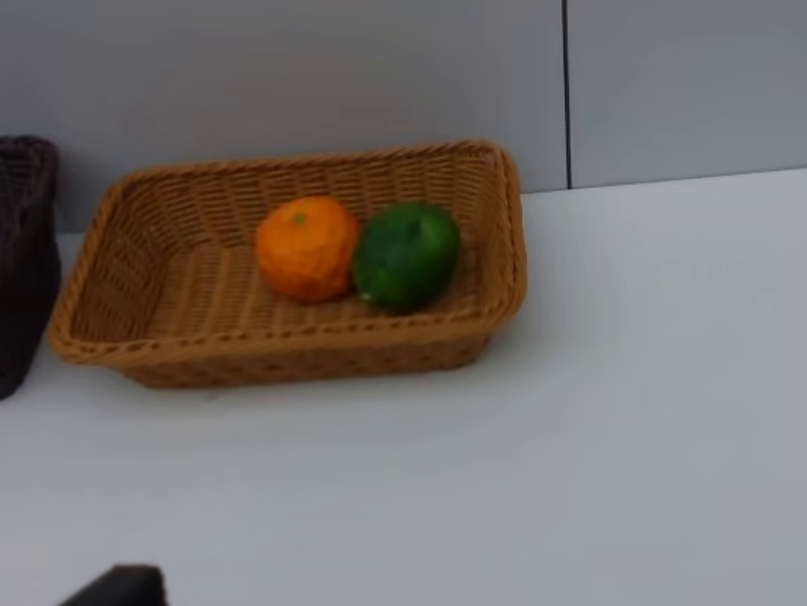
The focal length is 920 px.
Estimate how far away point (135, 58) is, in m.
0.639
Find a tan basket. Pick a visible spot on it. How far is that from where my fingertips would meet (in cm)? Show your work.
Where the fingertips would meet: at (507, 595), depth ~ 12.0 cm
Tan basket: at (288, 356), depth ~ 57.5 cm
Ahead = object depth - fingertip depth = 57.5 - 12.0 = 45.5 cm
Right of the fingertips ~ -12.7 cm
Down from the fingertips ~ -3.5 cm
Total distance = sqrt(ahead**2 + right**2 + down**2) = sqrt(45.5**2 + (-12.7)**2 + (-3.5)**2) = 47.4 cm
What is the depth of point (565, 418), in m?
0.568
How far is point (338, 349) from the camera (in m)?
0.568
